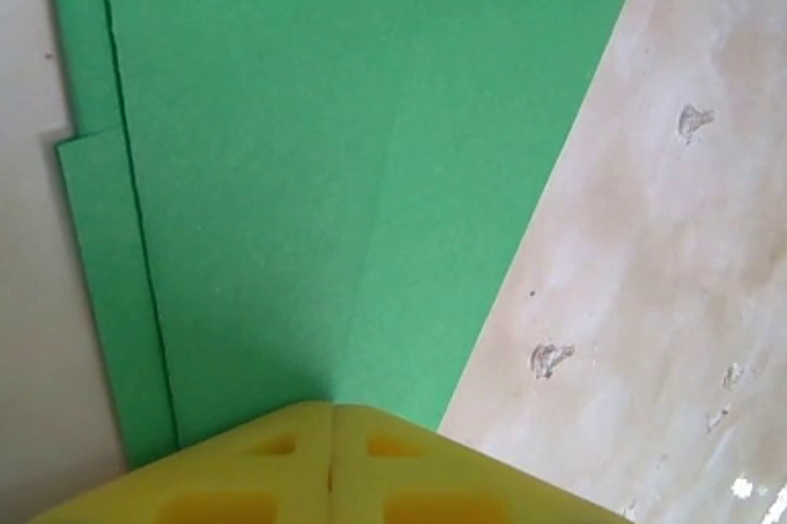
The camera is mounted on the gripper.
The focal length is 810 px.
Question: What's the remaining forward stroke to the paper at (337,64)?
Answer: approximately 12 mm

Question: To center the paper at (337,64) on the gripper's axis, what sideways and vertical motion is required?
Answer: right 1 mm, up 43 mm

